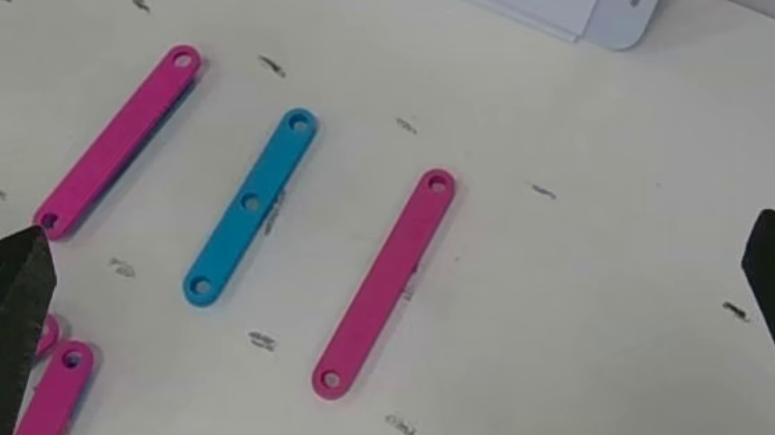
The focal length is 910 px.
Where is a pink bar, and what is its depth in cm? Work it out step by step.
Location: (424, 212)
Edges: (322, 397), (446, 171)
Apparent span = √((446 − 322)² + (397 − 171)²) = 258 px
Physical span ≈ 13.0 cm
Depth = focal length × physical span / apparent span = 910 × 13.0 / 258 = 45.9 cm
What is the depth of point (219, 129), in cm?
48.0
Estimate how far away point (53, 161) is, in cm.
48.2
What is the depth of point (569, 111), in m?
0.467
